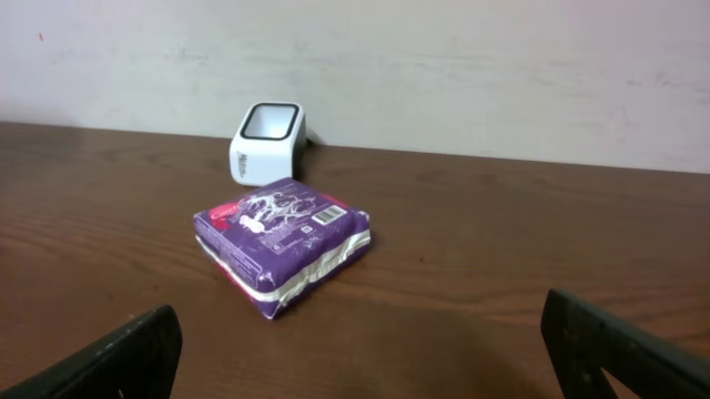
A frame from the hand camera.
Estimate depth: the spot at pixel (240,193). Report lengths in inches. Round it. Roughly 19 inches.
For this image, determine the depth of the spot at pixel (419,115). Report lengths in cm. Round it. The camera is 57 centimetres from the spot at pixel (419,115).
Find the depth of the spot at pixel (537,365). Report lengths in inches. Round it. It's roughly 11 inches from the lens.
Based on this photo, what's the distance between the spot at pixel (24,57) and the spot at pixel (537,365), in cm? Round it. Roughly 90 centimetres in a straight line.
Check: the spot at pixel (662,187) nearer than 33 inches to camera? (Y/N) Y.
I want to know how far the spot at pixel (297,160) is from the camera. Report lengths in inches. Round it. It's 21 inches away.
